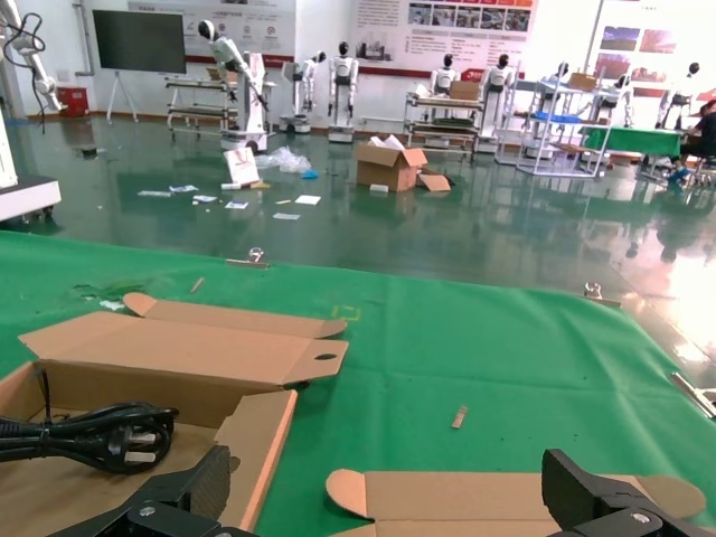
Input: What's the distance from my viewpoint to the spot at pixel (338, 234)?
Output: 3097 mm
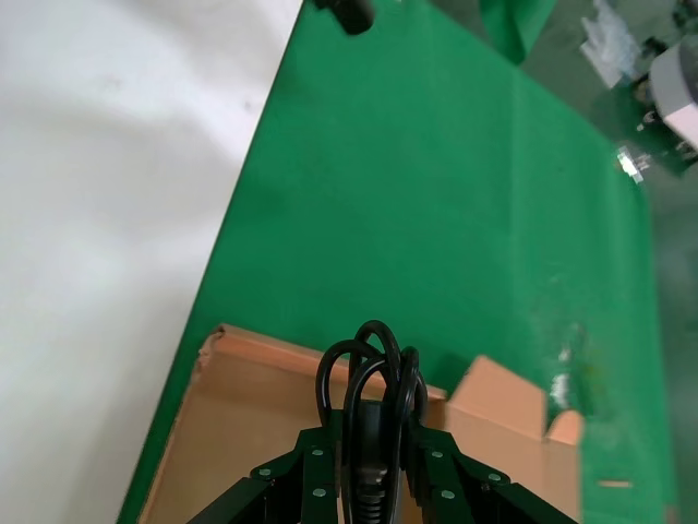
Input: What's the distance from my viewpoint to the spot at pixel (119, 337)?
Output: 269 mm
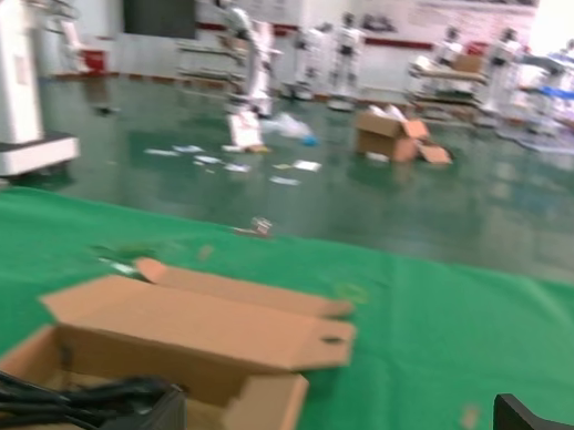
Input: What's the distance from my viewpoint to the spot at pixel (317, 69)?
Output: 5738 mm
